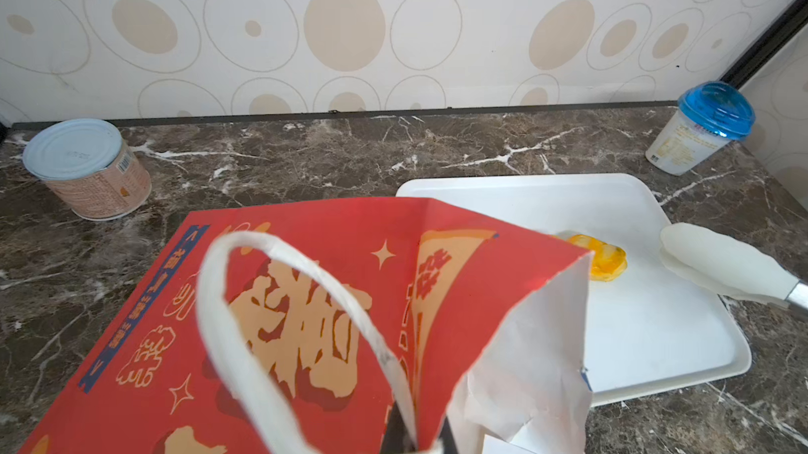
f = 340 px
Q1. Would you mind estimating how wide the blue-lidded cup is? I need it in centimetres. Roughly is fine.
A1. That'd be about 9 centimetres.

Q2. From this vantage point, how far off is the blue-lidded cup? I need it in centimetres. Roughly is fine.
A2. About 46 centimetres.

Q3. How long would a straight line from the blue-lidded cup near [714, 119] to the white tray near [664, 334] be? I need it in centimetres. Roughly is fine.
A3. 29 centimetres

